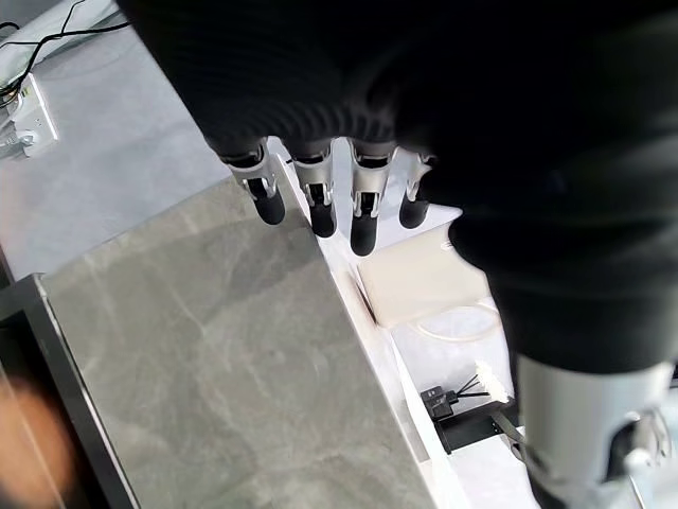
Which of these two is further from the camera: the spot at pixel 17,176, the spot at pixel 362,214?

The spot at pixel 17,176

how far away is the spot at pixel 439,158 from the camera in this shot
I need it in millimetres.

62 mm

Is the spot at pixel 314,286 further back in the scene than the spot at pixel 265,185?

Yes

Give me the range from the camera to the spot at pixel 238,481. I need it in millimetres.

201 mm

Give me the depth of the spot at pixel 291,253. I need it in millimetres.

193 mm

